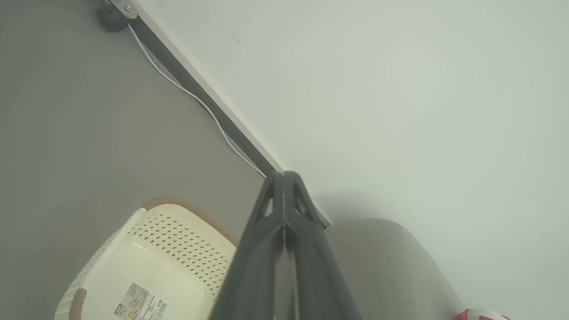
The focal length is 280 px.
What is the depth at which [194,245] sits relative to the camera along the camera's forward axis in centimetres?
50.6

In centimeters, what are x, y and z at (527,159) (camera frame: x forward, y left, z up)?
(66.5, -61.8, 0.1)

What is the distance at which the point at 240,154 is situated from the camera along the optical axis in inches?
33.45

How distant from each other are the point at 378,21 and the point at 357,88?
0.15 meters

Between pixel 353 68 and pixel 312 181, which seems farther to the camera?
pixel 312 181

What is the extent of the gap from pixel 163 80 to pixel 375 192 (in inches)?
27.40

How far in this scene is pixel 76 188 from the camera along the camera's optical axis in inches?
18.28

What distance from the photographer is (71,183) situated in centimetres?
46.3

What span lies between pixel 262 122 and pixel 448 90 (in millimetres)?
477

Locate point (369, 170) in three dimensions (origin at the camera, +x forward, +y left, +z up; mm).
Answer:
(814, -255, -32)

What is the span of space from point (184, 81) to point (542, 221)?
110.9cm

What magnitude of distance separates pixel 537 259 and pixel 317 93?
3.053 ft

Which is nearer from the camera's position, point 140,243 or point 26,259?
point 26,259

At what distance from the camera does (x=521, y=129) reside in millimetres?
625

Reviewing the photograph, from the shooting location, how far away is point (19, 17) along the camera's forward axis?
490 mm

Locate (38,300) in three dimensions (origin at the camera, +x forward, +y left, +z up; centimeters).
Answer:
(36.9, 34.3, -19.7)

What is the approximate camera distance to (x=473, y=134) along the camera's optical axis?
2.175ft

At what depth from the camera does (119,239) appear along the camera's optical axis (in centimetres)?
31.8

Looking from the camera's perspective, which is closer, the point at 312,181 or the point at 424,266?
the point at 424,266

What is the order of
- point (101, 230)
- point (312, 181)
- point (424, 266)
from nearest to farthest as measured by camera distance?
1. point (101, 230)
2. point (424, 266)
3. point (312, 181)

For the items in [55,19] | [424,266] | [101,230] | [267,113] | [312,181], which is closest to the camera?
[101,230]

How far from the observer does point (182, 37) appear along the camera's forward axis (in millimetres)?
690

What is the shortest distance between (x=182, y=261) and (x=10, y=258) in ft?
0.84
